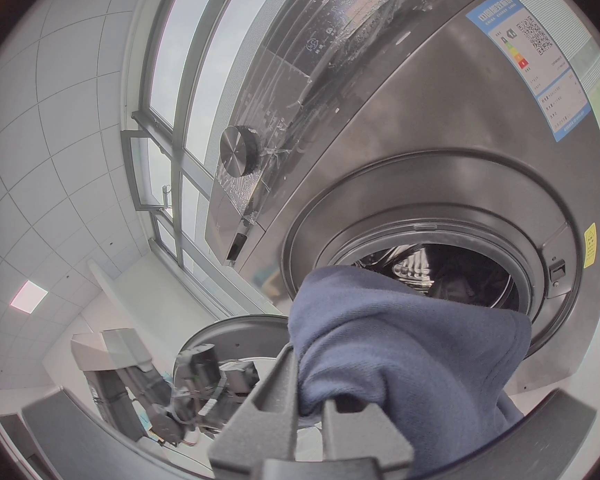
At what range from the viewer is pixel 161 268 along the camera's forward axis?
10.661 ft

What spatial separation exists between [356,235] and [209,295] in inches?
157.25

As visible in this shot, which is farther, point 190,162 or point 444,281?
point 190,162

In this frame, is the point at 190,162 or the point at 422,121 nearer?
the point at 422,121

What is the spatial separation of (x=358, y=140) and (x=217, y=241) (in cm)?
32.0

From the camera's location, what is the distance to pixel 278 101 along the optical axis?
0.450 feet

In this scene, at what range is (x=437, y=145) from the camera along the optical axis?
0.103 m

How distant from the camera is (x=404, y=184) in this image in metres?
0.140

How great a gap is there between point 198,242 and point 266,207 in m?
2.573

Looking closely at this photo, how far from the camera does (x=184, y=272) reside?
134.24 inches

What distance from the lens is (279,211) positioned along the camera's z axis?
0.221 meters

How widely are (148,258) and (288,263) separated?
4.385 m

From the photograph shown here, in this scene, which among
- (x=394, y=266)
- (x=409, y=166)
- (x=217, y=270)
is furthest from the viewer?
(x=217, y=270)

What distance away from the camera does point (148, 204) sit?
231.1cm

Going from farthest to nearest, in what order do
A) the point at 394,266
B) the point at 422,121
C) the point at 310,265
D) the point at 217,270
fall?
the point at 217,270 → the point at 394,266 → the point at 310,265 → the point at 422,121

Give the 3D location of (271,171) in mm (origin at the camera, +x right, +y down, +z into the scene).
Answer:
(-31, -74, 186)

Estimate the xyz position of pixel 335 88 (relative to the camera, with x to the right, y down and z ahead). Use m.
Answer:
(0.026, -0.116, 0.112)

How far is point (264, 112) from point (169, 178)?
2.256 m

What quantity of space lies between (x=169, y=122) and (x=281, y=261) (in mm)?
1963

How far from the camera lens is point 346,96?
0.114m

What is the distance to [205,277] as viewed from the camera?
3.207m

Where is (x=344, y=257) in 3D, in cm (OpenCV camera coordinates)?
(5.5, 2.1, 21.9)

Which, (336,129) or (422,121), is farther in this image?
(336,129)
